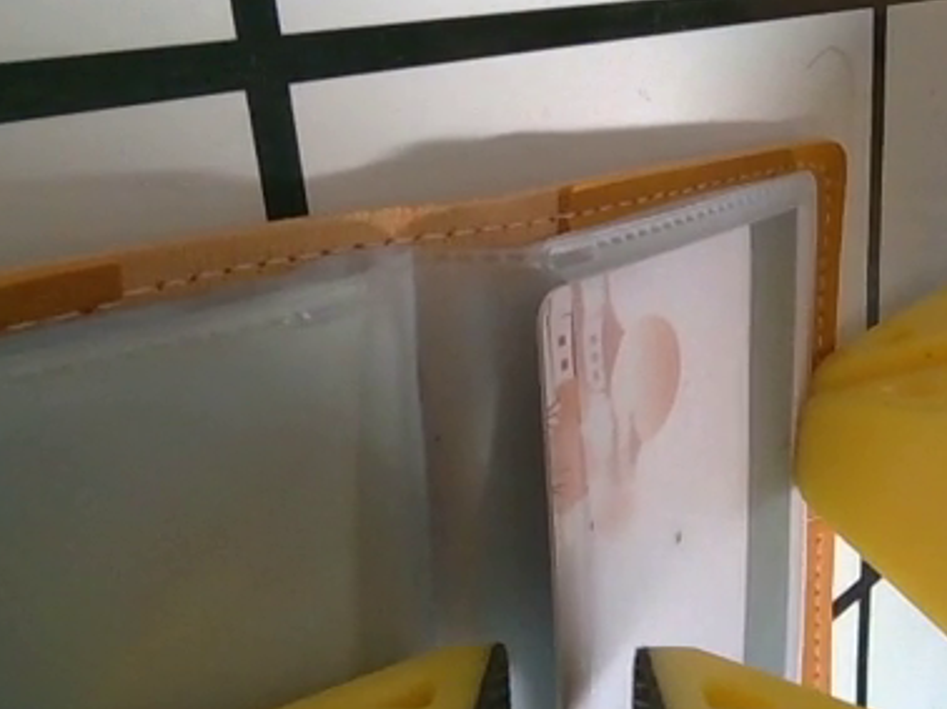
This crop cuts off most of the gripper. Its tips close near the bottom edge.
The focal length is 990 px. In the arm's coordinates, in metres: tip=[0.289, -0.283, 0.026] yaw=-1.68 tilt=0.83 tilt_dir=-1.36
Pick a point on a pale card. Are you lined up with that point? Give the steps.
Pale card: pixel (672, 479)
Where the gripper would land if it went straight down: (552, 681)
Gap right in the picture: about 0.023 m
Gap up in the picture: about 0.014 m
Picture right, in the arm's axes = (cos(yaw), sin(yaw)) = (cos(-1.68), sin(-1.68)) = (-0.109, -0.994)
Picture up, in the arm's axes = (-sin(yaw), cos(yaw)) = (0.994, -0.109)
Move = gap right * picture right + gap up * picture up = 0.023 * (-0.109, -0.994) + 0.014 * (0.994, -0.109) = (0.011, -0.024) m
Goal = tip + move = (0.289, -0.283) + (0.011, -0.024) = (0.300, -0.307) m
Distance to move = sqrt(0.011^2 + (-0.024)^2) = 0.026 m
Lined up (within 0.02 m)? 0.026 >= 0.02, so no
